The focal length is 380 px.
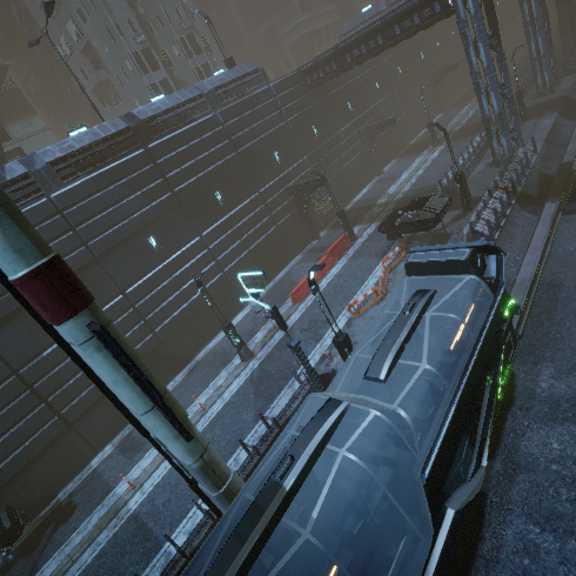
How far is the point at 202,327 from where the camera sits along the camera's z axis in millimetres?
24249

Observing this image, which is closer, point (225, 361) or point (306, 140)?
point (225, 361)

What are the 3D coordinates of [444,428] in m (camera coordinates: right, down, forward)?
(3.37, 2.99, 8.21)

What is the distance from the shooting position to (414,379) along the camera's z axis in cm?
838

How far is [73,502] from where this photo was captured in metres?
17.6

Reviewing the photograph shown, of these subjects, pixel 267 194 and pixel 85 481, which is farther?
pixel 267 194

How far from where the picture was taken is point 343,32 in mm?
39878

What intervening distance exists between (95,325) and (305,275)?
19.9 metres

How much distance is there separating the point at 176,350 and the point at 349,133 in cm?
2506

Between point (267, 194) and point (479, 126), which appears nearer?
point (267, 194)

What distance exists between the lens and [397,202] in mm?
29274

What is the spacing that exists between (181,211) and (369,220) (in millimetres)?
14144

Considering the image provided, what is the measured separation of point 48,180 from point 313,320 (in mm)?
15317

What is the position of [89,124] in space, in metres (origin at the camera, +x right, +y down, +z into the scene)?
(-24.74, -20.61, 46.16)

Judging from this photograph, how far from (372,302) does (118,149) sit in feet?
54.0

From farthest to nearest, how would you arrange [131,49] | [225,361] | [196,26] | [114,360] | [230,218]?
1. [196,26]
2. [131,49]
3. [230,218]
4. [225,361]
5. [114,360]

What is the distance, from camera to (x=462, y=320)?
31.0ft

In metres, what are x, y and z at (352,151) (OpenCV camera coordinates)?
(6.03, -12.94, 34.89)

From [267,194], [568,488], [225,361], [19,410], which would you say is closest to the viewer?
[568,488]

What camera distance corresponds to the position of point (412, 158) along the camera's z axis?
37270 millimetres

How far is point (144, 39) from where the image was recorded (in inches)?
1386

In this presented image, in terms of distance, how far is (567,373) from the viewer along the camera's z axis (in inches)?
505

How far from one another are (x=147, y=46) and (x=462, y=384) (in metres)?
41.5
